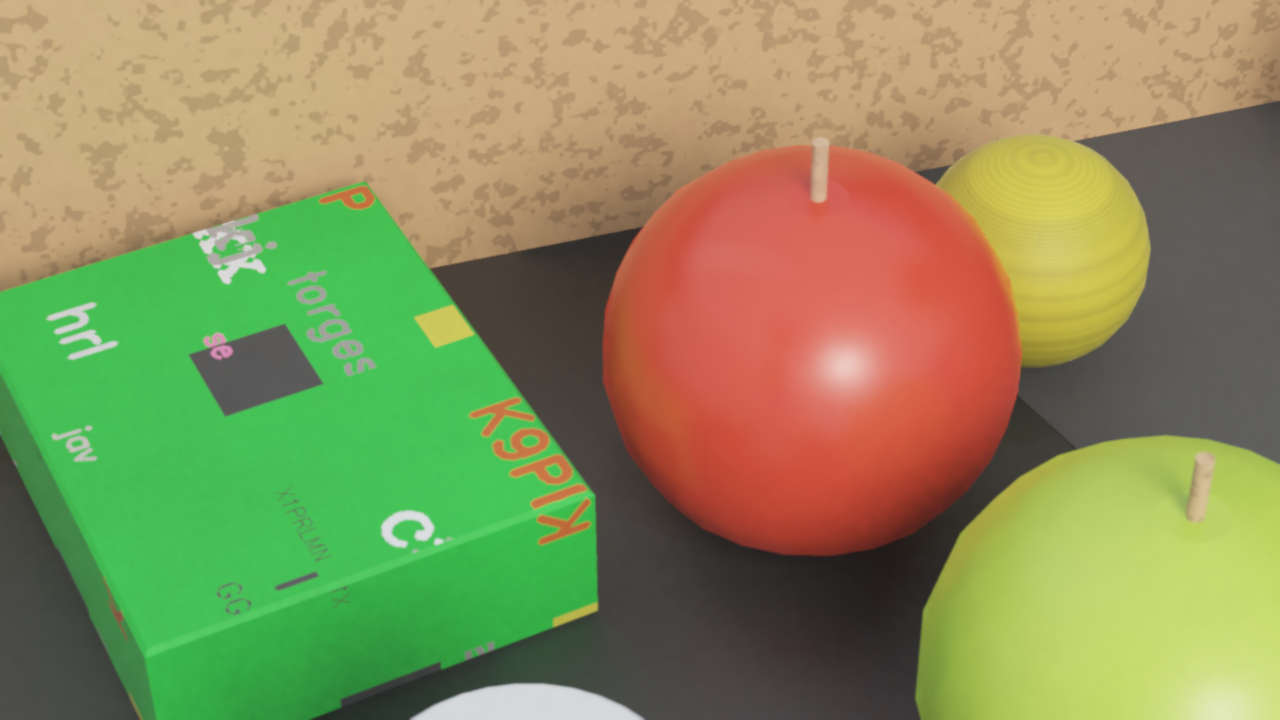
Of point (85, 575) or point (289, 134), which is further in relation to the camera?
point (289, 134)

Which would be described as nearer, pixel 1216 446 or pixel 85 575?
pixel 1216 446

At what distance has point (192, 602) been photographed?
14.86 inches

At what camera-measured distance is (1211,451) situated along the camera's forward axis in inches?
13.86

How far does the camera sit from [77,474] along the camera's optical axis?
39.8 centimetres

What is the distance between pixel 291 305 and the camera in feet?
1.404

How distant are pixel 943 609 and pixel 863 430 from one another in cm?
4.0

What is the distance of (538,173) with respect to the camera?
471 millimetres

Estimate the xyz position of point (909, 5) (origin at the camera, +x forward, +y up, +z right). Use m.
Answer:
(0.472, 0.064, 0.049)

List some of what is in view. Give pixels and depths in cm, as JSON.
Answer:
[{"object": "ball", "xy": [1057, 239], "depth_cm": 42.8}]

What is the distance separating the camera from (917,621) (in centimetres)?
41.0

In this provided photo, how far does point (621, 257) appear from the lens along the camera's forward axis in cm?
48.0

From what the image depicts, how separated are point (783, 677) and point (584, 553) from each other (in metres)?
0.036

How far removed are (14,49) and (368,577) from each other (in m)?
0.110

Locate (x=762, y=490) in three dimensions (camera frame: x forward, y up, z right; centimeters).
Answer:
(39.0, -1.9, 1.8)

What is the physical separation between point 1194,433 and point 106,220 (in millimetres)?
189

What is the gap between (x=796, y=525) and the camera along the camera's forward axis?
0.394 meters

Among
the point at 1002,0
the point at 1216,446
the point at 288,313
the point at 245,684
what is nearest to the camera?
the point at 1216,446
